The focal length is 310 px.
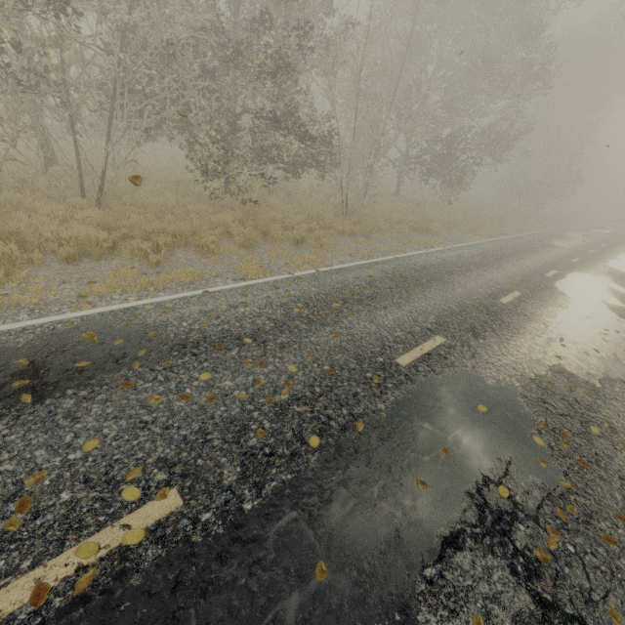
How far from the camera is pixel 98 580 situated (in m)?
2.11

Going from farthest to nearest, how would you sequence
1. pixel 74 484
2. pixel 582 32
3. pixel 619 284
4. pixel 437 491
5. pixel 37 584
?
1. pixel 582 32
2. pixel 619 284
3. pixel 437 491
4. pixel 74 484
5. pixel 37 584

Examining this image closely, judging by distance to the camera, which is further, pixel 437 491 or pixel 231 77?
pixel 231 77

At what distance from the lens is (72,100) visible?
944cm

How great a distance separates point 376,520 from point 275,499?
0.92 metres

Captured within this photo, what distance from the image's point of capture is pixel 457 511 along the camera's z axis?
3020 millimetres

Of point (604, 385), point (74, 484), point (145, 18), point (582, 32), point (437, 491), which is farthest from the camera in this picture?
point (582, 32)

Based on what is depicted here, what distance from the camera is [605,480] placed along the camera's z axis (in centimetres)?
372

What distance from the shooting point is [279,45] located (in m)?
9.34

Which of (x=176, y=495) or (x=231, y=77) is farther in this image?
(x=231, y=77)

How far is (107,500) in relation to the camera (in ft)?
8.35

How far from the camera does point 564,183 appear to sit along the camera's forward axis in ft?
99.6

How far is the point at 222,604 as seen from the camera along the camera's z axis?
2127mm

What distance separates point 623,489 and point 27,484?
609cm

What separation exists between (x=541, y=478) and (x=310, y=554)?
2.85 meters

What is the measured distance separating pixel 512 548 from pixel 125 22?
503 inches

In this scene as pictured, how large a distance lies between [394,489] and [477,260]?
10963 mm

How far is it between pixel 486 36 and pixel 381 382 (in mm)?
23149

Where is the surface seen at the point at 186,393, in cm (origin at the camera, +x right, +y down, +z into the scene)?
(-149, 95, 368)

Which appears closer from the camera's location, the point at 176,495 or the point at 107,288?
the point at 176,495

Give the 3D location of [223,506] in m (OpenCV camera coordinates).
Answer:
(-0.76, 1.65, 2.66)

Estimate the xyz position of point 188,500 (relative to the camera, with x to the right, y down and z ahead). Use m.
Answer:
(-1.05, 1.59, 2.65)

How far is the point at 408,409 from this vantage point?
409cm
